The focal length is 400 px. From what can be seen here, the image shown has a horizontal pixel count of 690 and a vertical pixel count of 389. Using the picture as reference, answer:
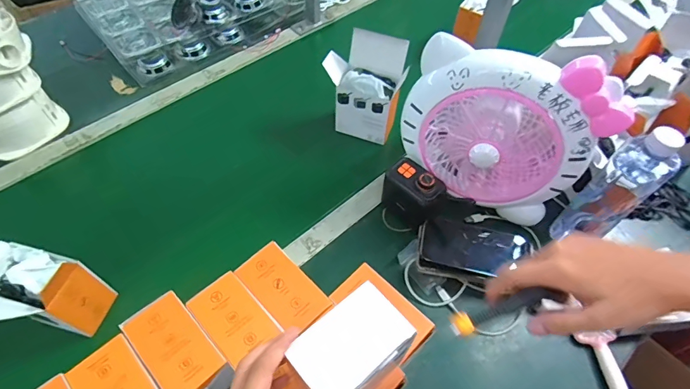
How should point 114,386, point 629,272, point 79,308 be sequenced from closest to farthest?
point 629,272
point 114,386
point 79,308

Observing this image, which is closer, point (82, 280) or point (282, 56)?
point (82, 280)

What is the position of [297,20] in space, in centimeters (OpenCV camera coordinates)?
(-11.2, -40.7, 93.8)

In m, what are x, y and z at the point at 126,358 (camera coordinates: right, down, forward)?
(-0.235, 0.177, 0.431)

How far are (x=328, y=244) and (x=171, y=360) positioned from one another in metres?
0.269

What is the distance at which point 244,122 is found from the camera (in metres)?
0.939

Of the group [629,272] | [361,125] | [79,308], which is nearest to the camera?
[629,272]

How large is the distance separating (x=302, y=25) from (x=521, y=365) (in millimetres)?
807

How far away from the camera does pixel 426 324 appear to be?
0.463 m

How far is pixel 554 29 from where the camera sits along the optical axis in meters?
1.032

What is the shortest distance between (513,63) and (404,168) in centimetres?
19.9

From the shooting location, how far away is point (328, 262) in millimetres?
604

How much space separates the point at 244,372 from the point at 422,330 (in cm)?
22.9

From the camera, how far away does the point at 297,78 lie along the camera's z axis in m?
0.964

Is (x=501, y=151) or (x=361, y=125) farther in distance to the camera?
(x=361, y=125)

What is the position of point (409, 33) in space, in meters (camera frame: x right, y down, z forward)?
(0.194, -0.486, 1.207)

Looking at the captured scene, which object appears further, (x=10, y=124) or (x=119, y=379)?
(x=10, y=124)

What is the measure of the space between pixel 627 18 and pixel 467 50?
406 millimetres

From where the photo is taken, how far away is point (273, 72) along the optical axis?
94.4 centimetres

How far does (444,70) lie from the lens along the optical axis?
0.520 m

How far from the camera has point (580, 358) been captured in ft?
1.727

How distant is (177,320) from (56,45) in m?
0.721

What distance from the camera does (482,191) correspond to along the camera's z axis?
2.050ft
